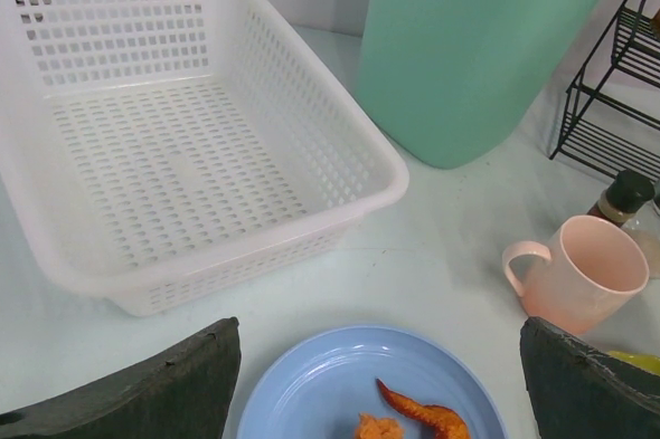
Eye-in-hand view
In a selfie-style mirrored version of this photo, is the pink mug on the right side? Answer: no
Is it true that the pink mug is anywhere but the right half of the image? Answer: no
